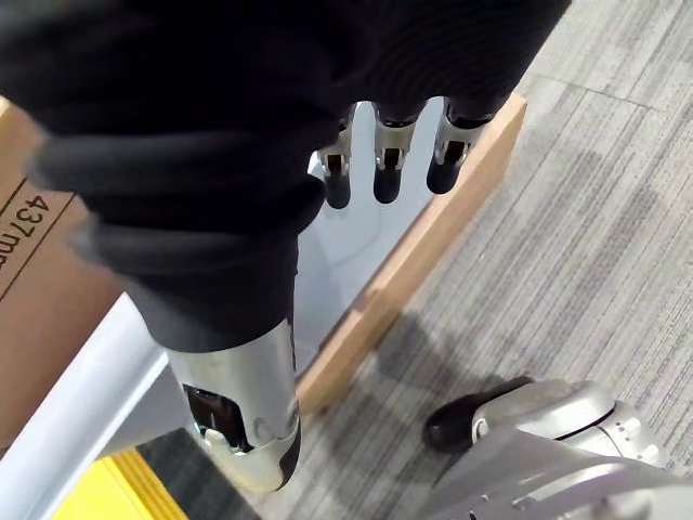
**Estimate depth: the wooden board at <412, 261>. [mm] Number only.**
475

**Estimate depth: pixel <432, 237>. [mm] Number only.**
484

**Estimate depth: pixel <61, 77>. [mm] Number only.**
39

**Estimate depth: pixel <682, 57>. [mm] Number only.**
538

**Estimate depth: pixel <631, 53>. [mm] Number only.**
570

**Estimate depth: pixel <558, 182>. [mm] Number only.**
567

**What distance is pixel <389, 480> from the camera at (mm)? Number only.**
556

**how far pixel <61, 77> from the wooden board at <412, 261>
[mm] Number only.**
459

